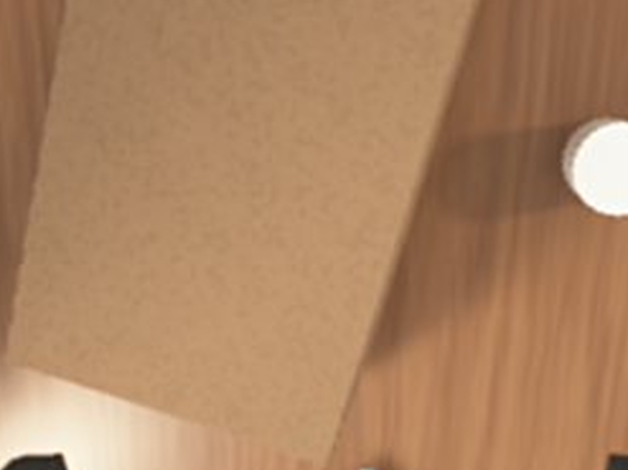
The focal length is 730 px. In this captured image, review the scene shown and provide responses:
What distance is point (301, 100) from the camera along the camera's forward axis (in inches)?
8.26

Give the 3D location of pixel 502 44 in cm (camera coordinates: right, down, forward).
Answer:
(7.1, -7.1, 26.7)

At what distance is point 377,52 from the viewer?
0.20 metres

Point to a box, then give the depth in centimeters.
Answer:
[245,105], 21.3 centimeters

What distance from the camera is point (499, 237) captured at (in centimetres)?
28.1

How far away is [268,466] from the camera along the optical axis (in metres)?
0.32

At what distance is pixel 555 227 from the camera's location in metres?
0.28

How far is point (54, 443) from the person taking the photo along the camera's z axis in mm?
343

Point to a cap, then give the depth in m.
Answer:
(616, 166), 0.237 m

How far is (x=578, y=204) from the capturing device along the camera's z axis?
272mm

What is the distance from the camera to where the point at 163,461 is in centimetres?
33.3

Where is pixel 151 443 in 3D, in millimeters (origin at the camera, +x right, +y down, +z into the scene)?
(-72, 94, 333)
